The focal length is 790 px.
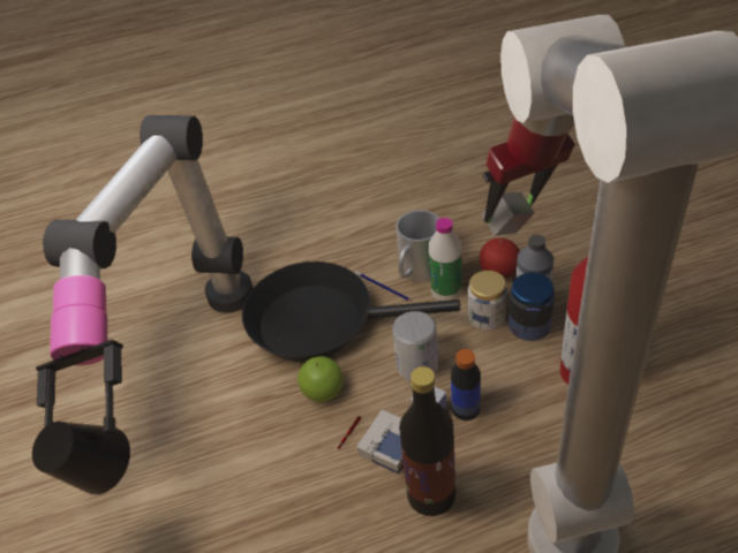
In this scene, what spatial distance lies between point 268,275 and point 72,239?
1.539 feet

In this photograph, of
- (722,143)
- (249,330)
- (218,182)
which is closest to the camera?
(722,143)

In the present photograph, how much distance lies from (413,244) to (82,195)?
0.840 meters

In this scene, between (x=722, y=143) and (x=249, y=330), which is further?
(x=249, y=330)

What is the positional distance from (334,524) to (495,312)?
46.6cm

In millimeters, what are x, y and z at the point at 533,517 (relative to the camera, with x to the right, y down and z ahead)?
(240, 353, 1144)

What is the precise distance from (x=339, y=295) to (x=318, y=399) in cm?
26.7

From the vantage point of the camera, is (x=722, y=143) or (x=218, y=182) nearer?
(x=722, y=143)

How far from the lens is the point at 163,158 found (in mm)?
1225

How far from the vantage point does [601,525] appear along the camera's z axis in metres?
1.017

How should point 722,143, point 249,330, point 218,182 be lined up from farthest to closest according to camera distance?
point 218,182
point 249,330
point 722,143

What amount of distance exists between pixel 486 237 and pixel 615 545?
70.0 centimetres

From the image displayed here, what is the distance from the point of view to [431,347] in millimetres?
1325

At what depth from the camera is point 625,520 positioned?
1.020m

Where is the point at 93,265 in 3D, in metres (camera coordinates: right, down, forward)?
(-0.389, -0.015, 1.130)

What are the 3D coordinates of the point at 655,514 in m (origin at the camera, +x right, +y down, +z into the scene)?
(0.428, 0.356, 1.165)

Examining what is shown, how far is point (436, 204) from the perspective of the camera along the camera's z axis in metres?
1.709

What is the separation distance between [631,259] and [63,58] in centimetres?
207.2

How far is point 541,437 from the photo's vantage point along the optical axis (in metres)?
1.277

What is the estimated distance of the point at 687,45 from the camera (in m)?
0.577

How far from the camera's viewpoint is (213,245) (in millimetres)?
1429

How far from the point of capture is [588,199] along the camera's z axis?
65.87 inches
